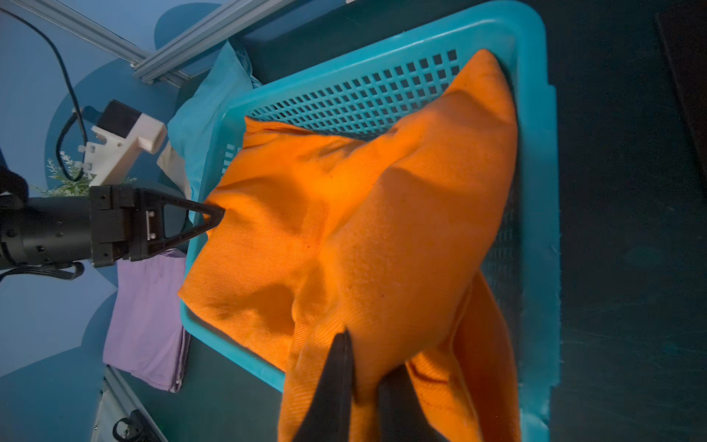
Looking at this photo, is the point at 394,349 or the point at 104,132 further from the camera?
the point at 104,132

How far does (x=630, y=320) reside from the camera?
0.563 ft

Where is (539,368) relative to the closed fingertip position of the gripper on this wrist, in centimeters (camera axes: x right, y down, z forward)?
(8.7, 2.0, 2.8)

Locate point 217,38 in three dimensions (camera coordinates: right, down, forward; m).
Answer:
(-0.256, -0.314, 0.470)

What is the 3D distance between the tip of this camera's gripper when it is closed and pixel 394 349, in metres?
0.02

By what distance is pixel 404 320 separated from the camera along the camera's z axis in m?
0.08

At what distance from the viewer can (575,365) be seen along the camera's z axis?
0.598 ft

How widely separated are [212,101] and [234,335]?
0.42m

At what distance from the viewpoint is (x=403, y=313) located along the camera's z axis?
82mm

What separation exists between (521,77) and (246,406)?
45.9 centimetres

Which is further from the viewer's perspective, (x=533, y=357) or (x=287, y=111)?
(x=287, y=111)

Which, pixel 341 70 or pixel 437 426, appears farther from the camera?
pixel 341 70

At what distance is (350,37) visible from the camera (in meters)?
0.36

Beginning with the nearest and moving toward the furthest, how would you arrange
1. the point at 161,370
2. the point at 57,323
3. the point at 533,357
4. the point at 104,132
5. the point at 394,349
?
the point at 394,349, the point at 533,357, the point at 104,132, the point at 161,370, the point at 57,323

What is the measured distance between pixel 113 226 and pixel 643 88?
43.6 cm

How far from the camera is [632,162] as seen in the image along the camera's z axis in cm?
18.5

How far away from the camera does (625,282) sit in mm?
176

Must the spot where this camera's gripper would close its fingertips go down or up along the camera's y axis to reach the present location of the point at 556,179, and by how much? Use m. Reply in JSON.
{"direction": "up", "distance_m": 0.069}

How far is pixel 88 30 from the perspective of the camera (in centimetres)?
54.8

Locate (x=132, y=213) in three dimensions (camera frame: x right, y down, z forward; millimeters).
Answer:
(-203, -2, 228)

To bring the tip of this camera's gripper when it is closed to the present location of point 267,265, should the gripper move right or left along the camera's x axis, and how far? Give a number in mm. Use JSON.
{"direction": "left", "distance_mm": 95}

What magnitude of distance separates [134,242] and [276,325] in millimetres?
149

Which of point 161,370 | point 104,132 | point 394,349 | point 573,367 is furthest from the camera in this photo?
point 161,370

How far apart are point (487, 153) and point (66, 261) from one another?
0.35 metres

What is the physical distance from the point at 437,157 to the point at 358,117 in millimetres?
171

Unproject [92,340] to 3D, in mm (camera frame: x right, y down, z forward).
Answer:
(-645, 289, 614)

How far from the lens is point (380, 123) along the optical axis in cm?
28.0
